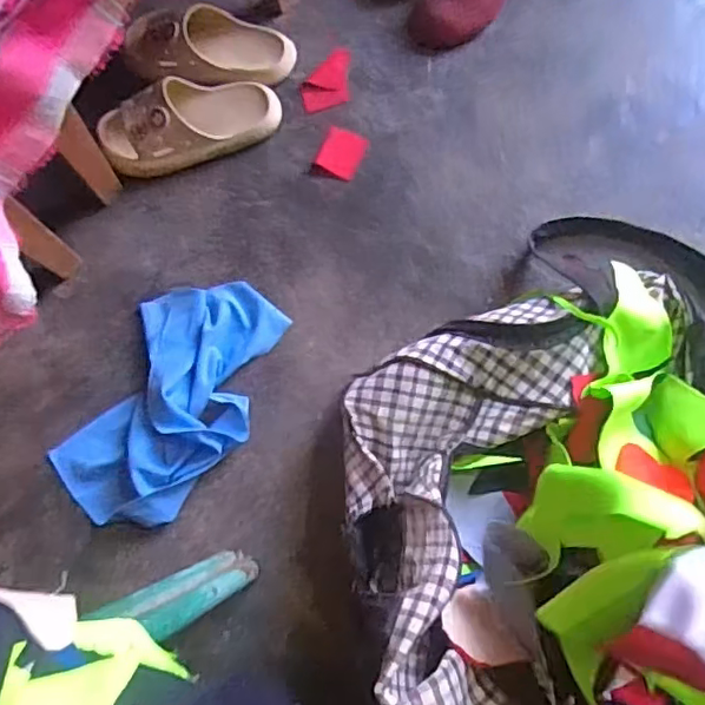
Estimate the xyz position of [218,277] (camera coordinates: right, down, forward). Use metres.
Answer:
(-0.156, -0.087, 0.772)

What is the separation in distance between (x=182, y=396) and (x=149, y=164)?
300 millimetres

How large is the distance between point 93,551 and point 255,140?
0.504 meters

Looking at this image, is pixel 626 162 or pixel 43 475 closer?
pixel 43 475

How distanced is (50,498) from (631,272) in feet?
2.194

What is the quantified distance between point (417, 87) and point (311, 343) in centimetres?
35.4

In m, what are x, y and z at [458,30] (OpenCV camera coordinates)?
(0.135, -0.413, 0.846)

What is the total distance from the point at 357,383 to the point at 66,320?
1.139 ft

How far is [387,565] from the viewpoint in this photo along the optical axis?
24.47 inches

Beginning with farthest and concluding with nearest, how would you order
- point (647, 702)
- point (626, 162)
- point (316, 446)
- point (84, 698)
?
point (626, 162)
point (316, 446)
point (647, 702)
point (84, 698)

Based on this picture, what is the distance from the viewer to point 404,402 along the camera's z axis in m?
0.659

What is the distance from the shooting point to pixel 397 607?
0.532 meters

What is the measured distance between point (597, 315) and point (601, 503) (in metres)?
0.242

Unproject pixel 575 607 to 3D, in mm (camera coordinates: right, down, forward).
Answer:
(158, 180, 467)

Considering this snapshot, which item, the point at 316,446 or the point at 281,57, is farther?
the point at 281,57

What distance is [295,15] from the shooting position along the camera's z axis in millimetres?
873

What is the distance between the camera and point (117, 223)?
801 millimetres

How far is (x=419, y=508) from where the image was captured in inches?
23.04

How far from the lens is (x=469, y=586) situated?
0.607m

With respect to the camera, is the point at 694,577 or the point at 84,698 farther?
the point at 694,577

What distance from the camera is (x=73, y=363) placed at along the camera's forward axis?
74.5cm

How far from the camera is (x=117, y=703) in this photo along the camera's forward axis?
26.0cm

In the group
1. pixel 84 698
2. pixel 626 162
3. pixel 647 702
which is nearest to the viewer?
pixel 84 698
